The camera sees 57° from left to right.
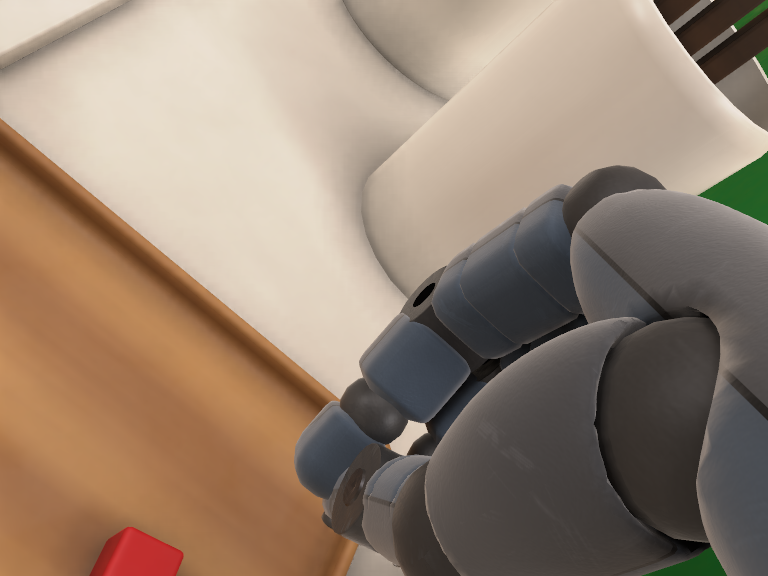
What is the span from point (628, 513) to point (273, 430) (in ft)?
0.80

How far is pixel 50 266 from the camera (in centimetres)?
27.4

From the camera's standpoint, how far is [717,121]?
290 mm

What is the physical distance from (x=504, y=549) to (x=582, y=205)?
2.23 inches

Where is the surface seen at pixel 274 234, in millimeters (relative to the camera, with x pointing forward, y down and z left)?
(363, -28, 56)

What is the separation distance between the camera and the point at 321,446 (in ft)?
0.46

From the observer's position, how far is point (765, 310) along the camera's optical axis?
6.5cm

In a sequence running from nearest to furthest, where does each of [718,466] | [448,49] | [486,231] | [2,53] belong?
1. [718,466]
2. [2,53]
3. [486,231]
4. [448,49]

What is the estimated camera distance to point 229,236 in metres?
0.34

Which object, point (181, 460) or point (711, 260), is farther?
point (181, 460)

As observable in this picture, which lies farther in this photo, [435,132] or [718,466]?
[435,132]

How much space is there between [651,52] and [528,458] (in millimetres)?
255

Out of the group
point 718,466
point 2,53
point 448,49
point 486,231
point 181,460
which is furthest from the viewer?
point 448,49

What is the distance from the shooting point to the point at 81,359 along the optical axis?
264 mm

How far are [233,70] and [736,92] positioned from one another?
0.27 m

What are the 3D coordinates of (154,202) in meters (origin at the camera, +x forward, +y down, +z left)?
(0.326, -0.039, 0.106)

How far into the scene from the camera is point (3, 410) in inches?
9.42

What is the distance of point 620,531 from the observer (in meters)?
0.07

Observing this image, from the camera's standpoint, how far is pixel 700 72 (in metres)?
0.28

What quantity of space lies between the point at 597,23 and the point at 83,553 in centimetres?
28.3

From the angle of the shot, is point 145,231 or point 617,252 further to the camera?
point 145,231

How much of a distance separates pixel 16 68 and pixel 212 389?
0.17m

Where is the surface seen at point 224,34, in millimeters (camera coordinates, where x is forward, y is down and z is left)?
(413, -148, 93)
